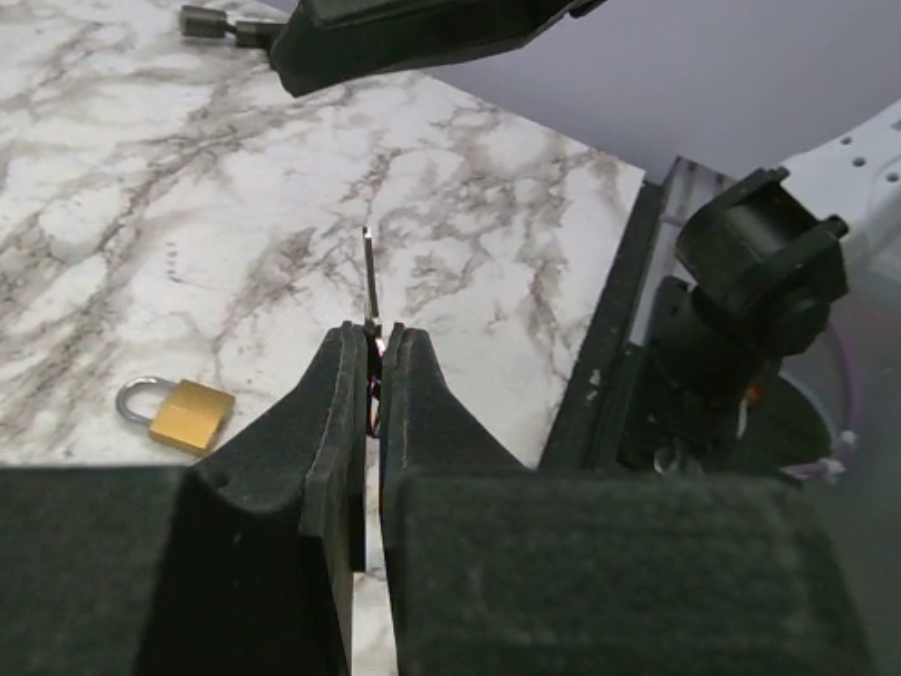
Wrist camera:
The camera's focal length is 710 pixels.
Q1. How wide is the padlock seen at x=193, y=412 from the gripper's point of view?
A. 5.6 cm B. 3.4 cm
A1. B

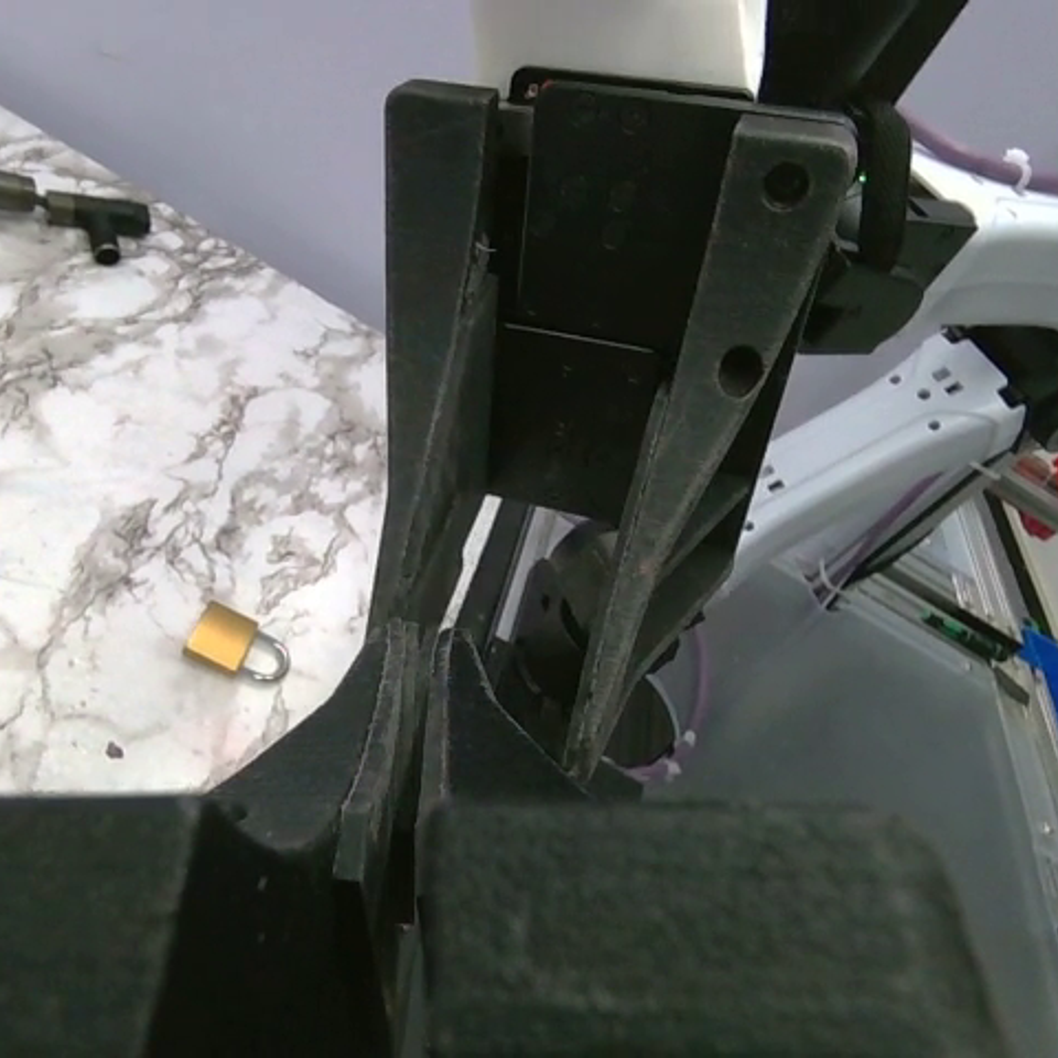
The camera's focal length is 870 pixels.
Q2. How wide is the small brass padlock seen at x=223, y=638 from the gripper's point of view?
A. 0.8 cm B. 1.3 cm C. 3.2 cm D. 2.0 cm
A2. C

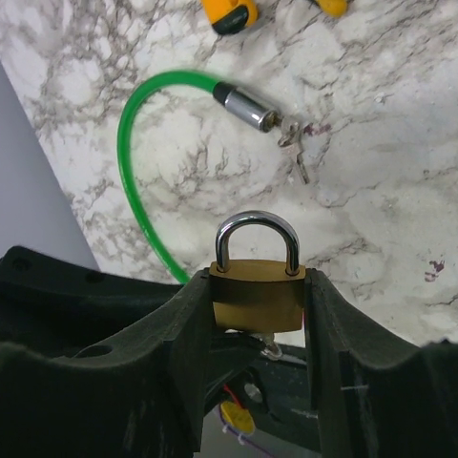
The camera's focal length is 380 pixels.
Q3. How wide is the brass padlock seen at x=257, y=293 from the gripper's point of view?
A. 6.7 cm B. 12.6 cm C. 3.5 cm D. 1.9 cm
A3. C

